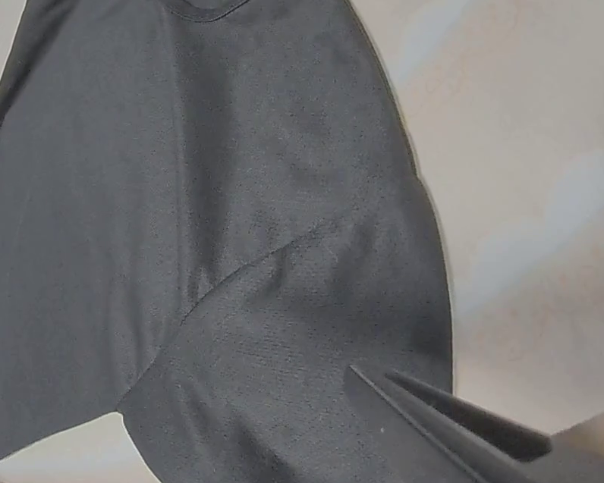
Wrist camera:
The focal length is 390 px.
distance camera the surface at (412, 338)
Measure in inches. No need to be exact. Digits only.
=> 5
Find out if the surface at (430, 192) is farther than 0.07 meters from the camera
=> Yes.
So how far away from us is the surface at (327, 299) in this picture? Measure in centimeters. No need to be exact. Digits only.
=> 15
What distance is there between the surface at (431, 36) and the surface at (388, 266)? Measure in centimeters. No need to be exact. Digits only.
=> 8
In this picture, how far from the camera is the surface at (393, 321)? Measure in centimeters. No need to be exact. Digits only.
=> 13
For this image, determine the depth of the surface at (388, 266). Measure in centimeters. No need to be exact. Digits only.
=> 14
